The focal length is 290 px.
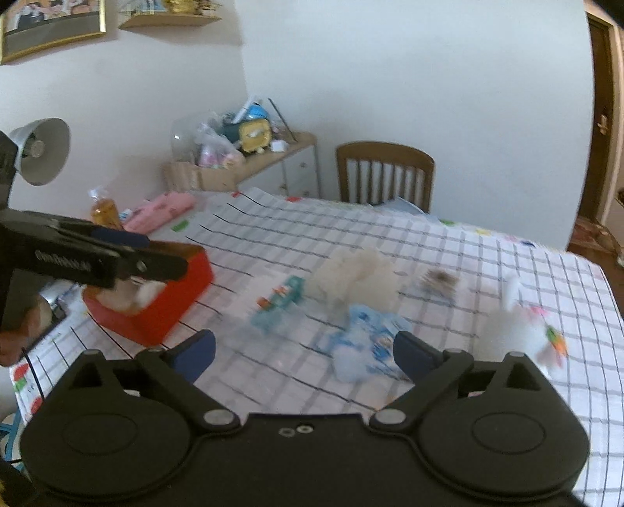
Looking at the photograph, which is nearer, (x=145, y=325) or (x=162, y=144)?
(x=145, y=325)

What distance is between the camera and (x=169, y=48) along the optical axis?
79.6cm

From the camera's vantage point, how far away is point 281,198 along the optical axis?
0.755 metres

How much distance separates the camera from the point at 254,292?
417 millimetres

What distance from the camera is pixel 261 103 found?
1270 mm

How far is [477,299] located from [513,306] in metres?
0.133

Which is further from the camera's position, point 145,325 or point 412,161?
point 412,161

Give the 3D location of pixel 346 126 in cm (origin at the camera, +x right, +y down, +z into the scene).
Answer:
(17.8, -62.8, 118.5)

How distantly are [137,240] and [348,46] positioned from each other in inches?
47.78

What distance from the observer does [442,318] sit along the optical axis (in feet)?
1.186

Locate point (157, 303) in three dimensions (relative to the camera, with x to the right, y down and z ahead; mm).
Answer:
(-209, 52, 367)

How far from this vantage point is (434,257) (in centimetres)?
47.4

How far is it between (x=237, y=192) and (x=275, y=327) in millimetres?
585

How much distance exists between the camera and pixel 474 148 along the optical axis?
3.218ft

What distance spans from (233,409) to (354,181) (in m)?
1.178

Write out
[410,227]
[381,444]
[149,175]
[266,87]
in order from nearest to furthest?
1. [381,444]
2. [410,227]
3. [149,175]
4. [266,87]

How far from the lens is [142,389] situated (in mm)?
76

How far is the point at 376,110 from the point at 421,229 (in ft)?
2.613

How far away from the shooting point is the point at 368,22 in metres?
0.856

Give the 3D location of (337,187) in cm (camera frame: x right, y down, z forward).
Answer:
(15.0, -38.9, 138.1)

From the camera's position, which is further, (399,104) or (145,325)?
(399,104)

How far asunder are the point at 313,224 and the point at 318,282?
0.229m

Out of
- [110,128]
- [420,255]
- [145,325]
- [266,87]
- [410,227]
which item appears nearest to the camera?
[145,325]
